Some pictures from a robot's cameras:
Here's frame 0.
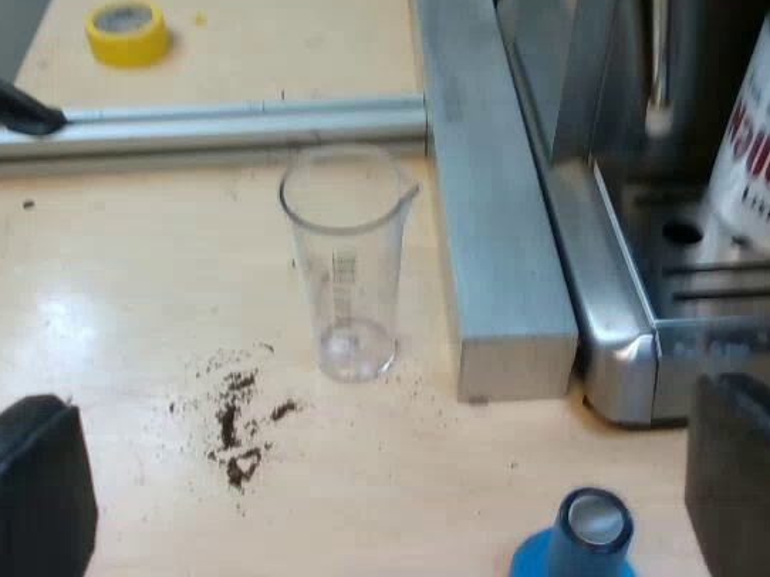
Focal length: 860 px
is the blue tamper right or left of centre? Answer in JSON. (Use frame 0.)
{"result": "right"}
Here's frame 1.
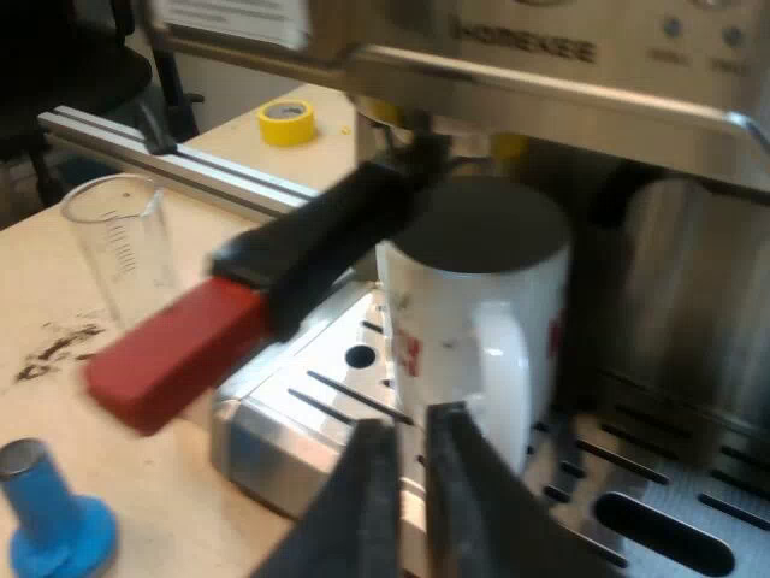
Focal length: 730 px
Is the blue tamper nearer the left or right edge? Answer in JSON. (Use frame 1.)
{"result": "left"}
